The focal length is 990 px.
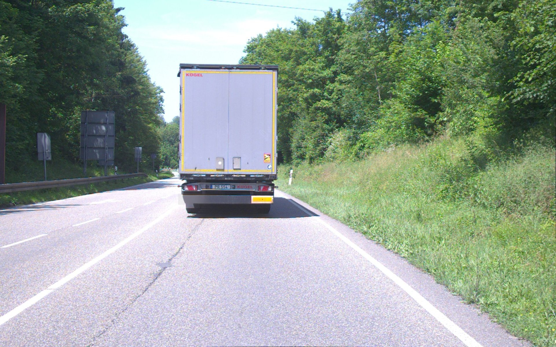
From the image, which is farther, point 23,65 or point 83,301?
point 23,65

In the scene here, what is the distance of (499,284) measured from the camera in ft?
38.3

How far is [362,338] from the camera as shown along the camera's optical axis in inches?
327

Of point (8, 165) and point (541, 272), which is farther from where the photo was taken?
point (8, 165)

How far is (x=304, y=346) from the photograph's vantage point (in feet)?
26.2

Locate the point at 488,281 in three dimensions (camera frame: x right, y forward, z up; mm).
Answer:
(2313, 10807, -1210)

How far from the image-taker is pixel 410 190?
3108cm

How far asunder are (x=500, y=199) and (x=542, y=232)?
3.86 meters

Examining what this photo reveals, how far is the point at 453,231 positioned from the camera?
1930cm

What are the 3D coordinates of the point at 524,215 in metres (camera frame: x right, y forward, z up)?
(4.47, 17.88, -0.82)

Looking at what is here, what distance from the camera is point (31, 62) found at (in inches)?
1816

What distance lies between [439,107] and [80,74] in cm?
2604

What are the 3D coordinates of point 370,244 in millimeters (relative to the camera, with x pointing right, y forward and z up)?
(1688, 17680, -1316)

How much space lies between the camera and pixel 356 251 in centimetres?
1627

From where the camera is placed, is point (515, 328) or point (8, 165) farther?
point (8, 165)

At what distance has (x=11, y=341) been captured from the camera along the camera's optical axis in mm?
8190

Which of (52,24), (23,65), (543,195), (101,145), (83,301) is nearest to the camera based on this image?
(83,301)

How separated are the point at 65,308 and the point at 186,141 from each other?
14.9m

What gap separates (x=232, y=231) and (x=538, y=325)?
39.6ft

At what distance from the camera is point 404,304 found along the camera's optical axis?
10.4m

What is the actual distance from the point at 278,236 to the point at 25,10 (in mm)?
33930

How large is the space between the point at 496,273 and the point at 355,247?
454 centimetres

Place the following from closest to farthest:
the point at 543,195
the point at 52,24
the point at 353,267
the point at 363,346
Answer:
the point at 363,346, the point at 353,267, the point at 543,195, the point at 52,24
